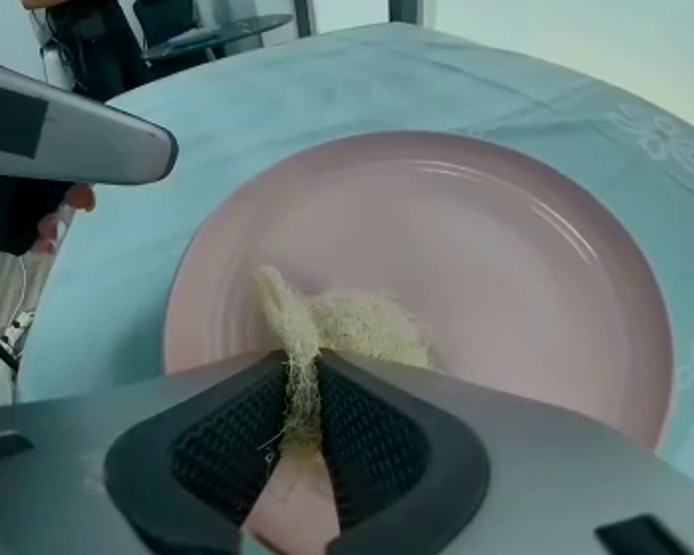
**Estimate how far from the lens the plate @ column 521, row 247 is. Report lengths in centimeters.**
18.7

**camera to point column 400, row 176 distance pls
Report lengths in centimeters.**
21.9

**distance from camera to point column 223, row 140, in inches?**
11.3

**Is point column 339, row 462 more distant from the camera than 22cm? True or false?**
false

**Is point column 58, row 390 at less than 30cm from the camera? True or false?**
true

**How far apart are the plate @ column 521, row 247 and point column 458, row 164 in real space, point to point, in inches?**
3.1

